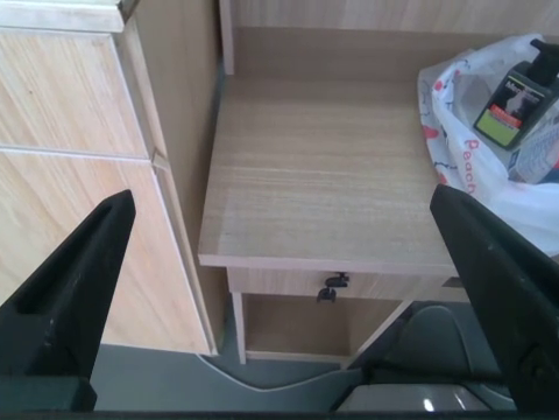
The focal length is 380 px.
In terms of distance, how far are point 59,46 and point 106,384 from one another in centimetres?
96.4

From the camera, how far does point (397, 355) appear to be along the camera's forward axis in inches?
43.31

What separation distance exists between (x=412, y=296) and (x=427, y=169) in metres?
0.18

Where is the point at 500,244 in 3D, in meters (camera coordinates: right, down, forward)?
(0.057, 0.009, 0.106)

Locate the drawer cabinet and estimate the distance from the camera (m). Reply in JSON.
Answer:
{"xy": [1, 175], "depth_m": 0.402}

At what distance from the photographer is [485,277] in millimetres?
106

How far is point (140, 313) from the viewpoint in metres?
0.74

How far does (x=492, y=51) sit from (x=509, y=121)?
0.397 ft

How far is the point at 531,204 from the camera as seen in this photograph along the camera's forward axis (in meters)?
0.41

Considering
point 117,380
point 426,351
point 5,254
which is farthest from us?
point 426,351

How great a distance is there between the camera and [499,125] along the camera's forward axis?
1.839 feet

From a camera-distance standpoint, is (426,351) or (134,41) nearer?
(134,41)

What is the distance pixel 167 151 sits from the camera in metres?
0.39

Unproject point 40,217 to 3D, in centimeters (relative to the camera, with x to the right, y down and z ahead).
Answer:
(-30.6, 1.0, 47.0)

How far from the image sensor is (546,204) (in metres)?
0.41

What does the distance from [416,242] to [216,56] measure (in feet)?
1.27

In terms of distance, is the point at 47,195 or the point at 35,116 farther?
the point at 47,195

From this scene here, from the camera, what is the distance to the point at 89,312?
0.298ft
